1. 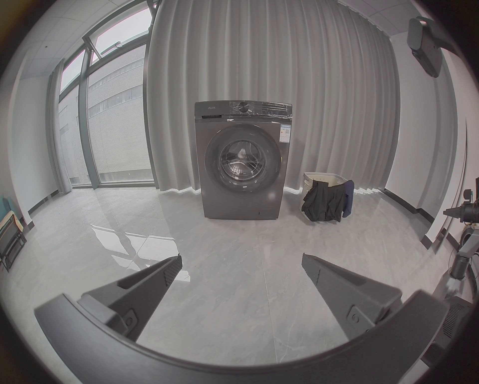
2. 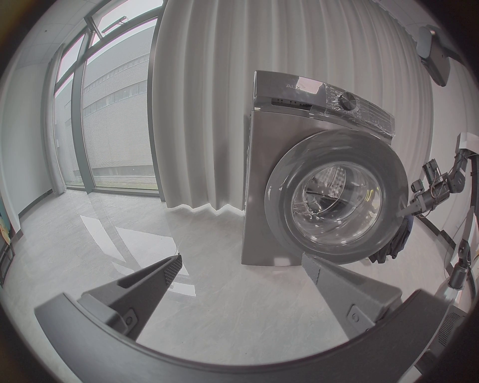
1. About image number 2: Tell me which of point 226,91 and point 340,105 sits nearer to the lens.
point 340,105
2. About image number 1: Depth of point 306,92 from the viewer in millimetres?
1023
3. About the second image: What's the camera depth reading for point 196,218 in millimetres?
1003
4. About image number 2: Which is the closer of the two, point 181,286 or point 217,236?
point 181,286
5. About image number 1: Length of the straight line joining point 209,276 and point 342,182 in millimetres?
1238
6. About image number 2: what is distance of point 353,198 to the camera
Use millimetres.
432
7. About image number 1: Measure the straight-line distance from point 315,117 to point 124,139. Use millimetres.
2371
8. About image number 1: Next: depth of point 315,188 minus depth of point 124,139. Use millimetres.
-468
